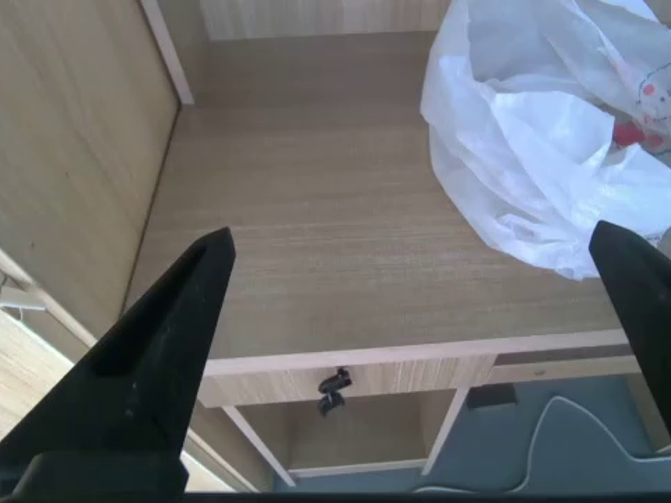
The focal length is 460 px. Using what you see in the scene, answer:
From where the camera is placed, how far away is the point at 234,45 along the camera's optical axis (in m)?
0.589

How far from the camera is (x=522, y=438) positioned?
90.7 cm

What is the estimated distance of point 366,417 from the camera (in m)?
0.853

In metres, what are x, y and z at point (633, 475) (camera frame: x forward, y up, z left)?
(0.848, -0.443, -0.589)

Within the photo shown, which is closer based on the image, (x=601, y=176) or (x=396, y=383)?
(x=601, y=176)

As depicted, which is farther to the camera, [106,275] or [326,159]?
[326,159]

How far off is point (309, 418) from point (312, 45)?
63.8 cm

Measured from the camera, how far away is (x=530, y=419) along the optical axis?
927 mm

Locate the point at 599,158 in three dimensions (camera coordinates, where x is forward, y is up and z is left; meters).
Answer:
(0.285, 0.060, -0.171)

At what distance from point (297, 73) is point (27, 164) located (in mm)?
345

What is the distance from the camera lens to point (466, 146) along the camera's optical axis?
37.6cm

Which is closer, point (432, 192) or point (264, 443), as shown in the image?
point (432, 192)

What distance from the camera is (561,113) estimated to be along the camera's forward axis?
309 mm

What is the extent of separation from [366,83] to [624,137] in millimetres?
281

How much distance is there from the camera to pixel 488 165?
36.5cm

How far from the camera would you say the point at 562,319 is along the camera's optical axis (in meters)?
0.340

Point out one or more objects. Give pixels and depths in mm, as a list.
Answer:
- bag (564, 126): 309 mm

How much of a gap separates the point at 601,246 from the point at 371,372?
0.983 feet
